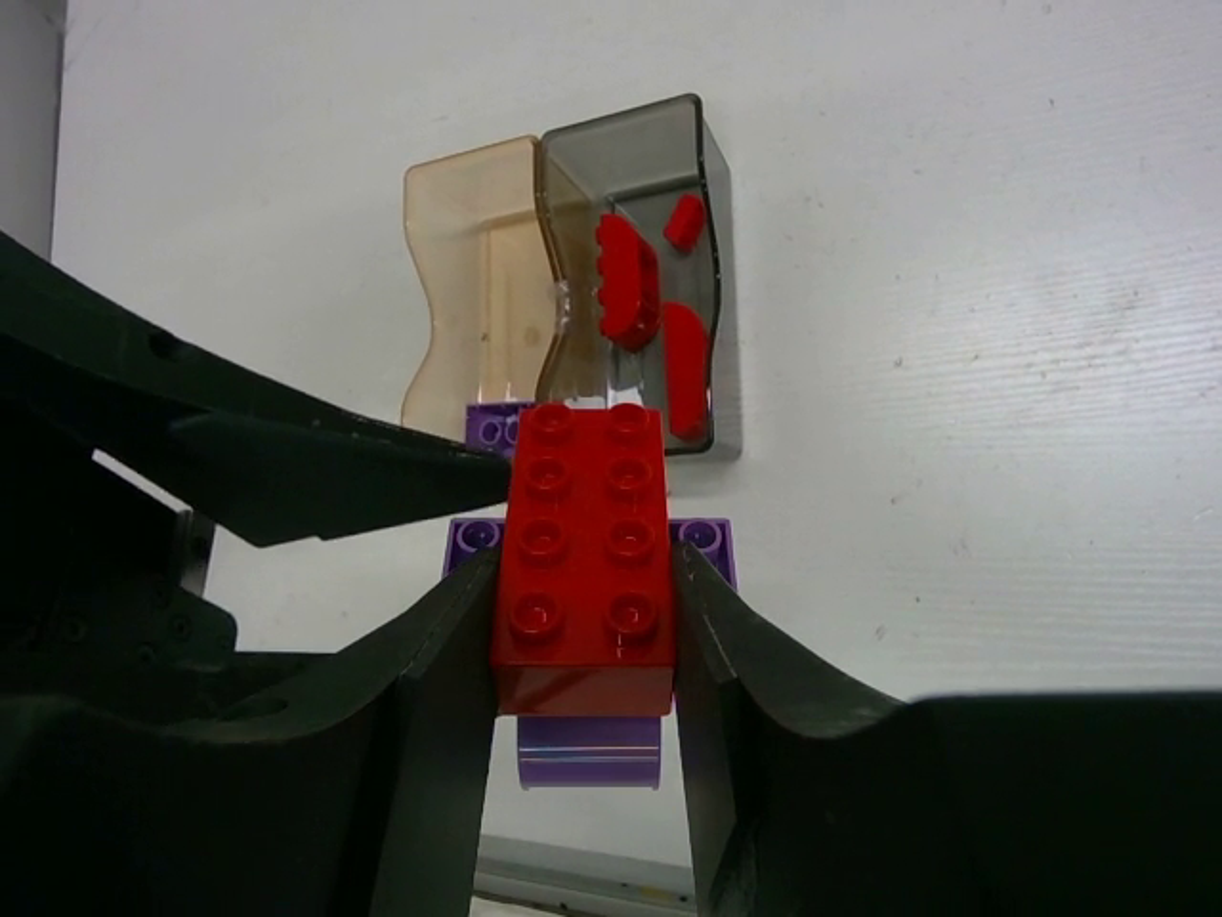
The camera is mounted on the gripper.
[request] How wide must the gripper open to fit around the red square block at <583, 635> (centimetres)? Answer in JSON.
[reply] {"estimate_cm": 3.0}
